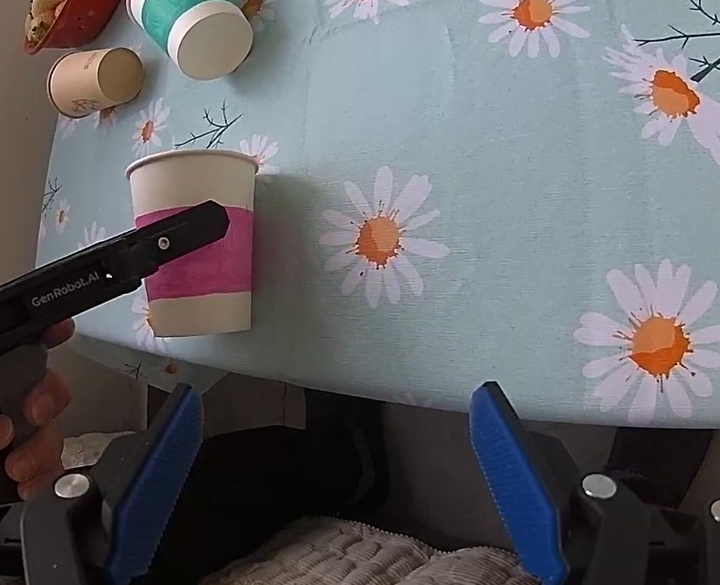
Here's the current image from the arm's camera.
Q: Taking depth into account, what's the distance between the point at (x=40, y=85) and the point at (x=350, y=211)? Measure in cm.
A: Best guess: 78.9 cm.
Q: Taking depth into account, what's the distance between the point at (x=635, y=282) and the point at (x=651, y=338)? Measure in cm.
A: Best guess: 2.2 cm.
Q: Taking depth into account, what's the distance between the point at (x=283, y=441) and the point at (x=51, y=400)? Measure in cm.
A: Best guess: 41.2 cm.
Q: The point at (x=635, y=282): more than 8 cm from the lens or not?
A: yes
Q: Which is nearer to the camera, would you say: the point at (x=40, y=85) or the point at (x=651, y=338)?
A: The point at (x=651, y=338).
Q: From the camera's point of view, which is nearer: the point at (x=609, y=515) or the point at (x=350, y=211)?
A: The point at (x=609, y=515) is in front.
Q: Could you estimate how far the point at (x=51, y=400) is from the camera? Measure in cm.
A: 17.5 cm or so.
